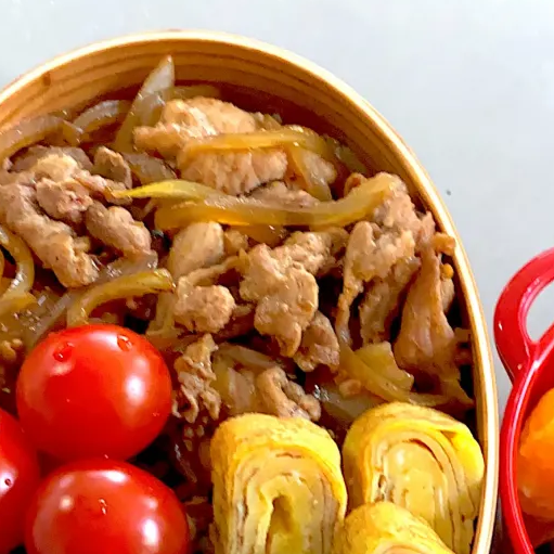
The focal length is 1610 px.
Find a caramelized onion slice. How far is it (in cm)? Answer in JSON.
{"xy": [256, 211], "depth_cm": 31.6}
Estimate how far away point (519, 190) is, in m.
0.370
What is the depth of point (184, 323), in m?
0.309
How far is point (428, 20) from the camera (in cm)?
38.8
